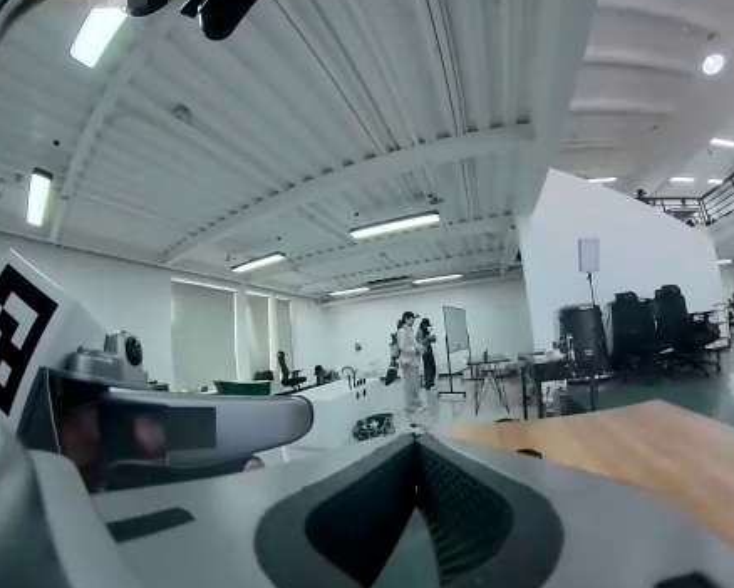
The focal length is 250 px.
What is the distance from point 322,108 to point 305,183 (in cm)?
97.8

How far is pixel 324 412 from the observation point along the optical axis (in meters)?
2.84

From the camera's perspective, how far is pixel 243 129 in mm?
1975

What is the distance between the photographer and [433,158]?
2144 mm

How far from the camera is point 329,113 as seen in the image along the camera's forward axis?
189.2 centimetres

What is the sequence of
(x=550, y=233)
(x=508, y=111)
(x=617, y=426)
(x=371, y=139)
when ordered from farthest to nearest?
(x=550, y=233) → (x=371, y=139) → (x=508, y=111) → (x=617, y=426)

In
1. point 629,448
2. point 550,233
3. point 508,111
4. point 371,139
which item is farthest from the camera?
point 550,233

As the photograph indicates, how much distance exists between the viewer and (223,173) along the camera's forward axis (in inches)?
97.79

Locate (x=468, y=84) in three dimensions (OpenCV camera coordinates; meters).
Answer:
(0.684, -1.610, 1.526)

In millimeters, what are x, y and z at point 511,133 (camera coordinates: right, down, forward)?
(1215, -1471, 1823)

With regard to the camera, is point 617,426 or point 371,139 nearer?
point 617,426

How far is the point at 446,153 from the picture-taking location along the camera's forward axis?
81.81 inches

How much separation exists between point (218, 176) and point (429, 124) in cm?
220.8

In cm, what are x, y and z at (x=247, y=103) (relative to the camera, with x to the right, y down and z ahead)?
(-98.2, -148.0, 170.6)

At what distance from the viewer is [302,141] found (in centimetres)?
219.4

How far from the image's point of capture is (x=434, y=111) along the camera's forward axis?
1829mm

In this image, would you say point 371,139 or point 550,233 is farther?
point 550,233

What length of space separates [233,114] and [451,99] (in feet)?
5.71

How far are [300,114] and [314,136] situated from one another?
0.877ft

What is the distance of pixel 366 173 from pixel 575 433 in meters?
2.56

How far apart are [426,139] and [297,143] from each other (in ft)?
3.90

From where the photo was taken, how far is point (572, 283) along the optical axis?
113.20 inches
